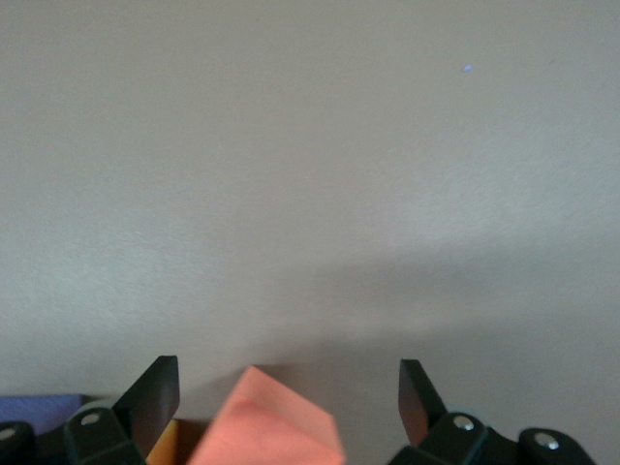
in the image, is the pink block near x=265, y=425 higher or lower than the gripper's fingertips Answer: lower
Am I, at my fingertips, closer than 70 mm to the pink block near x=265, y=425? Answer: yes
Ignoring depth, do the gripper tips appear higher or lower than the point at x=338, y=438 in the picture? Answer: higher
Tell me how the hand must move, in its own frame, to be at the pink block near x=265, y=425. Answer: 13 mm to the left, 33 mm down and 18 mm forward
